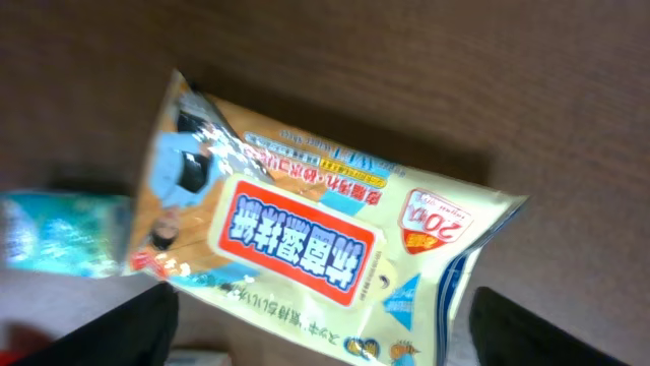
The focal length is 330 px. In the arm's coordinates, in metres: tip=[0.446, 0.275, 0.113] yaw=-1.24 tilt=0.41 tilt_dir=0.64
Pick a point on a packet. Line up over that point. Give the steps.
Packet: at (319, 238)
Going straight down, the gripper lands at: (342, 239)
Gap right in the image ~ -0.013 m
Gap up in the image ~ -0.001 m
Image right, in the arm's axes = (cos(yaw), sin(yaw)) = (cos(-1.24), sin(-1.24)) = (0.325, -0.946)
Image up, in the arm's axes = (-sin(yaw), cos(yaw)) = (0.946, 0.325)
Move = gap right * image right + gap up * image up = -0.013 * (0.325, -0.946) + (-0.001) * (0.946, 0.325) = (-0.005, 0.012) m
Goal = tip + move = (0.446, 0.275) + (-0.005, 0.012) = (0.441, 0.287) m
Distance to move = sqrt((-0.005)**2 + 0.012**2) = 0.013 m
Lined up already (within 0.02 m)? 0.013 < 0.02, so yes
